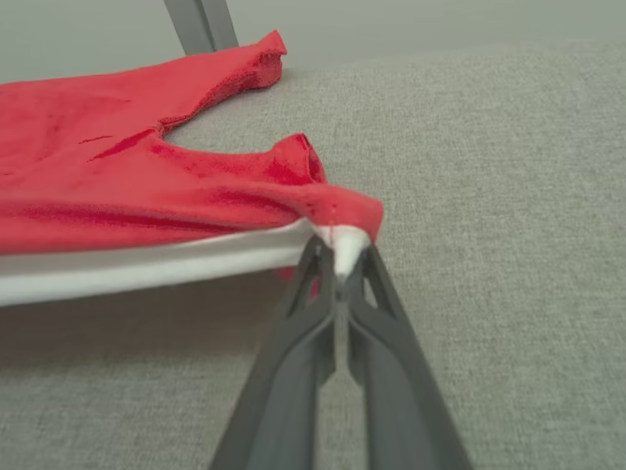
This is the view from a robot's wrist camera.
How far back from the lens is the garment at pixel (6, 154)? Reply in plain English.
The estimated depth of the garment at pixel (6, 154) from the camera is 9.9 in.
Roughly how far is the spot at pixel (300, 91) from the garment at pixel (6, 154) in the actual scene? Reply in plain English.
The Euclidean distance from the spot at pixel (300, 91) to the garment at pixel (6, 154) measures 6.6 in.
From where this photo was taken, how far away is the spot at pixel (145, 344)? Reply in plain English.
The camera's distance to the spot at pixel (145, 344) comes out to 6.4 in.
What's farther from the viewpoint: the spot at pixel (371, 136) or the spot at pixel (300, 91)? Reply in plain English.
Between the spot at pixel (371, 136) and the spot at pixel (300, 91), the greater distance from the camera belongs to the spot at pixel (300, 91).
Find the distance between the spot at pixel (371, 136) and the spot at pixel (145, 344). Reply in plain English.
The segment joining the spot at pixel (371, 136) and the spot at pixel (145, 344) has a length of 5.4 in.
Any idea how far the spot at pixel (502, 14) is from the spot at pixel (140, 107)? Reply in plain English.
The straight-line distance between the spot at pixel (502, 14) and the spot at pixel (140, 107) is 18.1 in.
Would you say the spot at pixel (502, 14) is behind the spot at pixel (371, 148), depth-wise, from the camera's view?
yes
